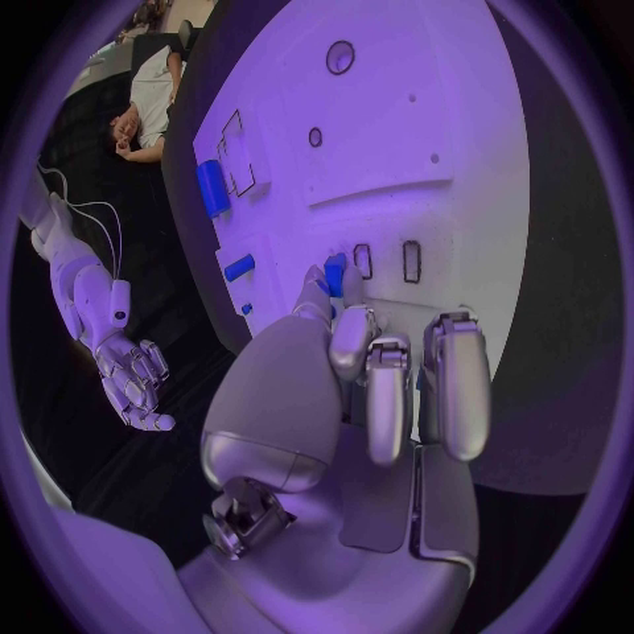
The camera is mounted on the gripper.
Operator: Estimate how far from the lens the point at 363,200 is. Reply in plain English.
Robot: The point at 363,200 appears at a camera distance of 118 mm.
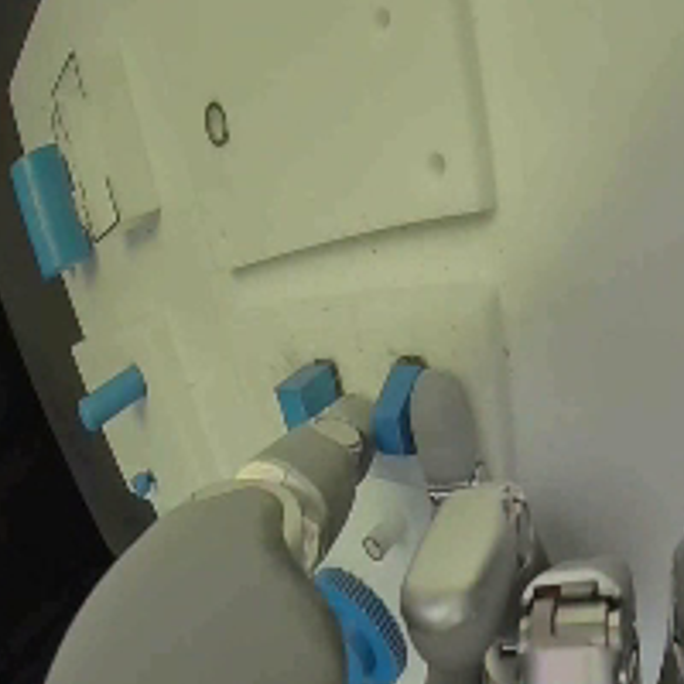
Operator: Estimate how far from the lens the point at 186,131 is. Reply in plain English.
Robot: The point at 186,131 appears at a camera distance of 171 mm.
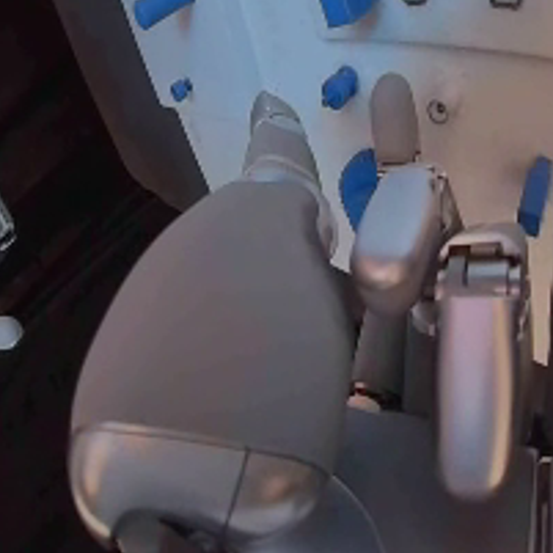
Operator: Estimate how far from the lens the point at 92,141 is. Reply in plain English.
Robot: The point at 92,141 appears at a camera distance of 1097 mm.
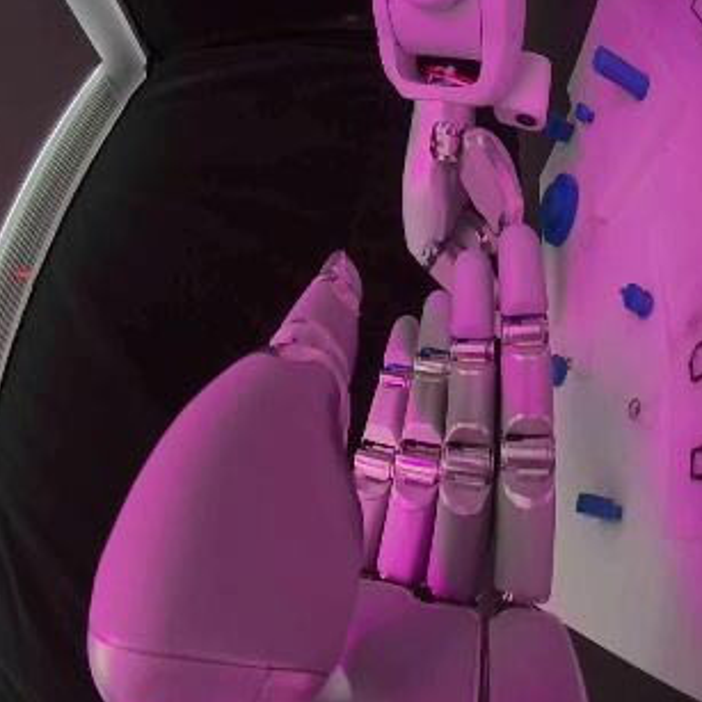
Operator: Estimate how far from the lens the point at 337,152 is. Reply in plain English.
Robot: The point at 337,152 appears at a camera distance of 770 mm.
